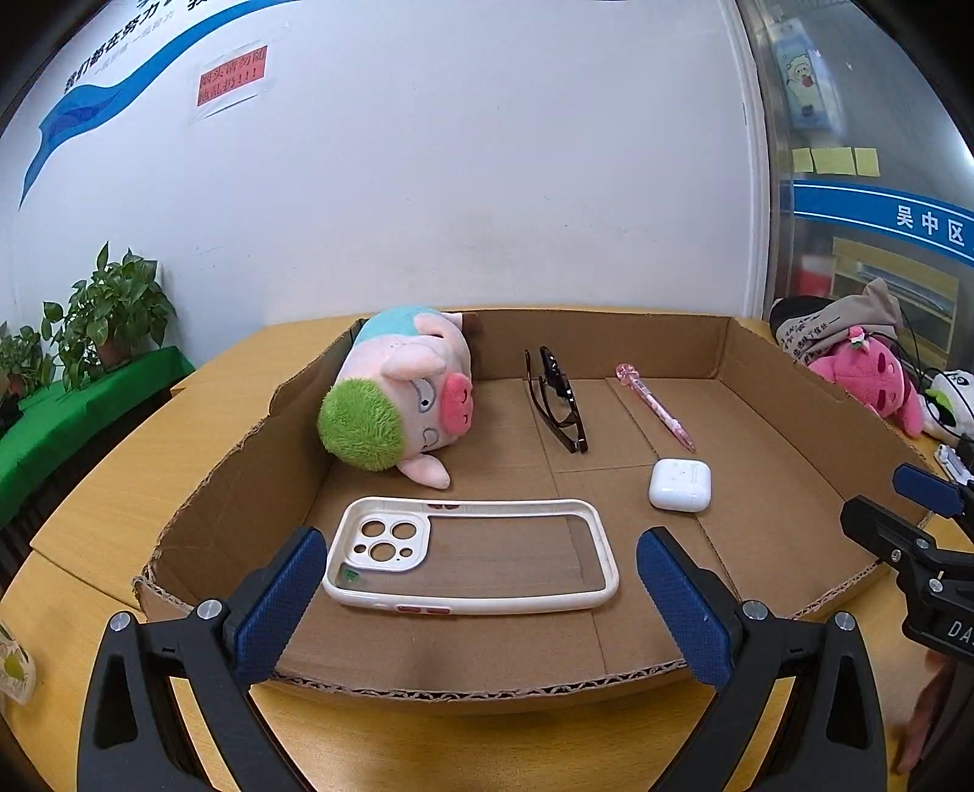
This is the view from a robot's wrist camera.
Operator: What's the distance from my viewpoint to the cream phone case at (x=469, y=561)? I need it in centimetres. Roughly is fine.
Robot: 20 cm
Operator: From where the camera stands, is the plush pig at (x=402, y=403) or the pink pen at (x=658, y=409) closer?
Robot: The plush pig
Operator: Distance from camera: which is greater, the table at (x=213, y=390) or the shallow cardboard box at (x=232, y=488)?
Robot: The table
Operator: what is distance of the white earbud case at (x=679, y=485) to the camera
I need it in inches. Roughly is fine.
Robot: 8 in
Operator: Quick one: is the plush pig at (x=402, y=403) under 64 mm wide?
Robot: Nope
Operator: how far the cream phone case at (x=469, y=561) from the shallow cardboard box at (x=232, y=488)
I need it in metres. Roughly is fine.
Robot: 0.13 m
